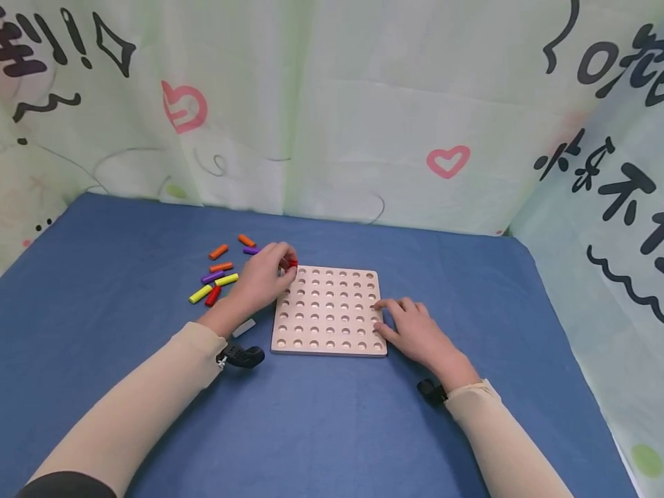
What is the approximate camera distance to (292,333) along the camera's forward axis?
556mm

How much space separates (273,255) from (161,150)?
315 millimetres

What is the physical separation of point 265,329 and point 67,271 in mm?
365

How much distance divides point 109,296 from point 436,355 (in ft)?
1.747

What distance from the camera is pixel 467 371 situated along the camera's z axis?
0.460 m

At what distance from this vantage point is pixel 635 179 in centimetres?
52.4

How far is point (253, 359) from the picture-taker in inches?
18.36

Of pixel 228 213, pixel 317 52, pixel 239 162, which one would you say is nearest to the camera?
pixel 317 52

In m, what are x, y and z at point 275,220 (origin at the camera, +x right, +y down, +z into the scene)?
(-0.125, -0.069, 0.754)

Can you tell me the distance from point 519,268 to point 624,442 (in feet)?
1.192

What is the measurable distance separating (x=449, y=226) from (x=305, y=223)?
33.4cm

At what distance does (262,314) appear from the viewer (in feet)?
1.898

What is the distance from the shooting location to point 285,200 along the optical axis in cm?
72.7

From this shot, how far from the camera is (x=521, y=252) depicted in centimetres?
77.9

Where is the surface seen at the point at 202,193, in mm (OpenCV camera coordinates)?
(-280, -134, 735)

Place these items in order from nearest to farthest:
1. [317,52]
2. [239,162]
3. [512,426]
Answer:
[512,426] < [317,52] < [239,162]

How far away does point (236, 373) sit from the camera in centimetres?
50.4

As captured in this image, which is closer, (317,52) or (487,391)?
(487,391)

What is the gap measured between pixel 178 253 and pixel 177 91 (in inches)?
12.53

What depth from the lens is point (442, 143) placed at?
2.063 ft

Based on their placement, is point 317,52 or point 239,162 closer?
point 317,52

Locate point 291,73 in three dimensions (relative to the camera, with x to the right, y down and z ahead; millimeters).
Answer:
(-63, -303, 526)

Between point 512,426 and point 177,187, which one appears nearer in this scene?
point 512,426
